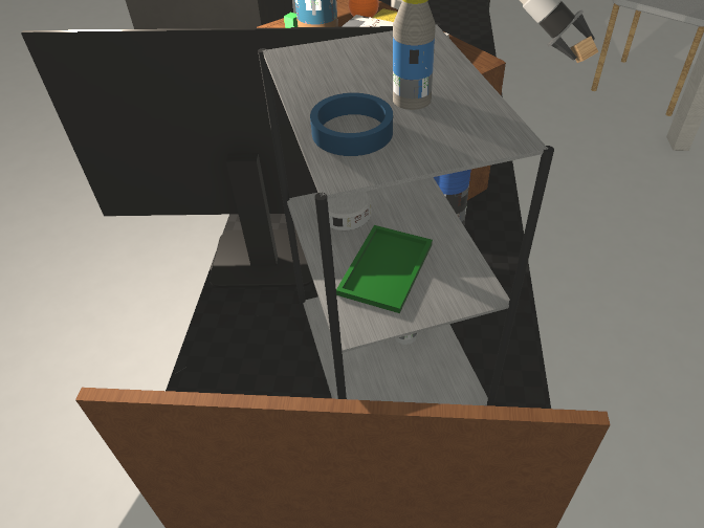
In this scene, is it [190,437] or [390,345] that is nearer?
[190,437]

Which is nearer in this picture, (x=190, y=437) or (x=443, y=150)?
(x=443, y=150)

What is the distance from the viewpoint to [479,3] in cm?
221.5

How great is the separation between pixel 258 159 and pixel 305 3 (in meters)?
0.39

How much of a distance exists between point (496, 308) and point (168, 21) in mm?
2271

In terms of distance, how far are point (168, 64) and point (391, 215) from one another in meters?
0.44

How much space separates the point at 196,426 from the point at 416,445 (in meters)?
0.31

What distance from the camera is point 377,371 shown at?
108.8 cm

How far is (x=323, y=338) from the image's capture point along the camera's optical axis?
114.6 cm

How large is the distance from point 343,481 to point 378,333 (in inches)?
10.88

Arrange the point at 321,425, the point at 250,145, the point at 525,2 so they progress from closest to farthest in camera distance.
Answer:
the point at 321,425 → the point at 250,145 → the point at 525,2

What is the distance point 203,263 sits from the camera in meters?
2.20

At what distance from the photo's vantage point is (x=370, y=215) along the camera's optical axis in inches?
38.40

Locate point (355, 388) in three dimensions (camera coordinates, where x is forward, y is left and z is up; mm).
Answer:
(1065, -7, -221)

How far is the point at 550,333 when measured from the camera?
6.241ft

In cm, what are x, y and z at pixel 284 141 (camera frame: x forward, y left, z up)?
(109.0, 12.2, 22.1)

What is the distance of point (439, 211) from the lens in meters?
0.99

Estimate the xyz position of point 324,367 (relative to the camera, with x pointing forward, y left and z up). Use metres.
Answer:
(1.100, 0.050, -0.189)

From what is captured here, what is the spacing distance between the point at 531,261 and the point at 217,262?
1.26 metres

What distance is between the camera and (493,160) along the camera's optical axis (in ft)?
2.10

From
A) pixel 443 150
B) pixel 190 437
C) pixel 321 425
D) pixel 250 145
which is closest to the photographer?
pixel 443 150

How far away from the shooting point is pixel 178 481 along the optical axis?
983 mm
